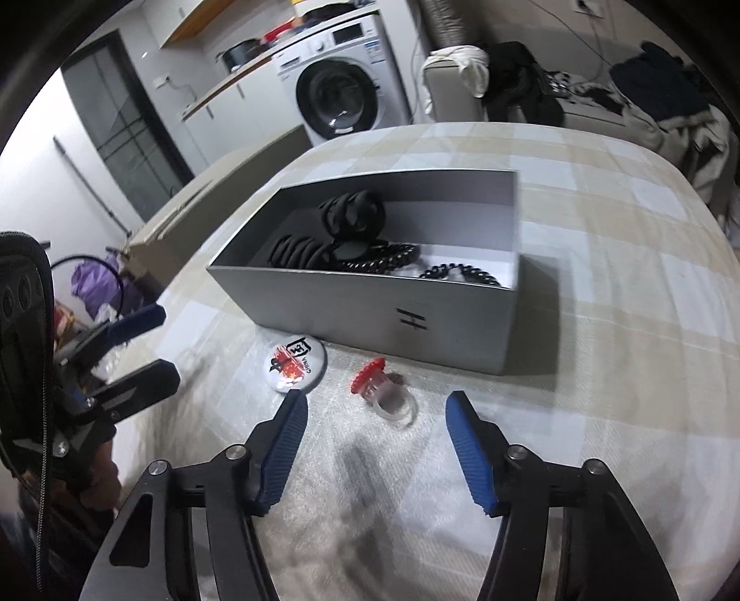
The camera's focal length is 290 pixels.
<question>Work out how far pixel (236, 295) is from the camera's viewpoint.</question>
<answer>approx. 179 millimetres</answer>
<question>Which is farther out, pixel (466, 544) or pixel (331, 399)?</question>
<answer>pixel (331, 399)</answer>
<question>Which is closer: pixel (460, 344), pixel (403, 362)?</question>
<answer>pixel (460, 344)</answer>
<question>depth check: pixel (607, 417) vs pixel (325, 268), which is farther</question>
<answer>pixel (325, 268)</answer>
<question>Estimate the real-world distance between pixel (325, 268) and pixel (607, 417).</question>
<answer>approx. 178 millimetres</answer>
<question>how far between pixel (460, 344) and pixel (236, 295)</question>
<answer>approx. 148 millimetres</answer>
<question>If I drew a straight line from pixel (403, 362) to pixel (331, 399), how long would it be?</question>
<answer>approx. 45 millimetres</answer>
